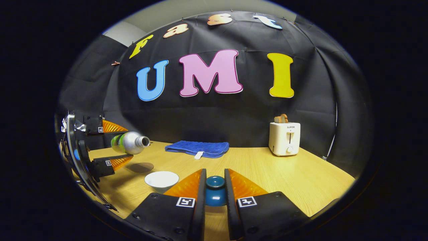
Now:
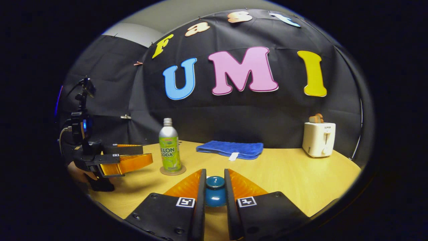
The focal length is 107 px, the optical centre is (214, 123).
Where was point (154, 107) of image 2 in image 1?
[127, 108]
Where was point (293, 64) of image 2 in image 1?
[261, 66]
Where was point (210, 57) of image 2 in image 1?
[180, 59]
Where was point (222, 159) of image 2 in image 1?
[188, 157]
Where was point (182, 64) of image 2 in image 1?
[155, 66]
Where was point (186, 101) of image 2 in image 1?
[155, 102]
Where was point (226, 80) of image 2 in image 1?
[193, 83]
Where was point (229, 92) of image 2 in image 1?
[196, 94]
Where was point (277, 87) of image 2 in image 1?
[241, 89]
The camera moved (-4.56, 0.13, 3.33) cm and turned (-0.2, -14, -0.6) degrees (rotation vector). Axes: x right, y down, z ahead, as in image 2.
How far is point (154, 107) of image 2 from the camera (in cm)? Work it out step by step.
In image 1: (127, 108)
Lens distortion: too large to triangulate
Depth ≈ 92.8 cm
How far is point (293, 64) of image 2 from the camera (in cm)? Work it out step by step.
In image 1: (261, 66)
Lens distortion: too large to triangulate
Depth ≈ 36.9 cm
